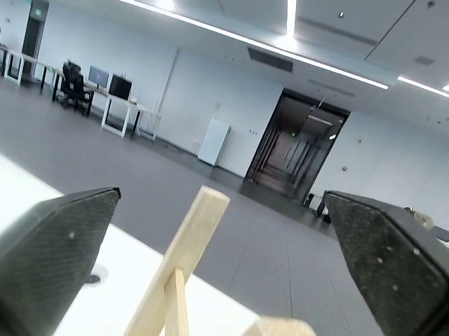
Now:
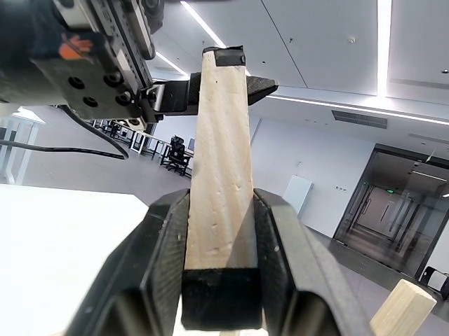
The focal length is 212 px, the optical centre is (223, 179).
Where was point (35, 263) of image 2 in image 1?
out of view
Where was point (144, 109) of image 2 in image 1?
moved
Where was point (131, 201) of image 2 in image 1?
out of view
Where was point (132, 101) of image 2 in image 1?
moved
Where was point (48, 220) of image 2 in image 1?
out of view
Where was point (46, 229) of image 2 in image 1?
out of view
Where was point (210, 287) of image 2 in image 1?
moved
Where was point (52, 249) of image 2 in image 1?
out of view
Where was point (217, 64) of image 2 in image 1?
out of view
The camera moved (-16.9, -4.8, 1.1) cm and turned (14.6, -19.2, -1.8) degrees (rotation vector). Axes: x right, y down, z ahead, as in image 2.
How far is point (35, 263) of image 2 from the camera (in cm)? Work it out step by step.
In image 1: out of view, so can't triangulate
Estimated depth ≈ 35.3 cm
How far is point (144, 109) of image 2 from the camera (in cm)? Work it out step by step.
In image 1: it moved, so can't triangulate
Estimated depth ≈ 14.6 cm
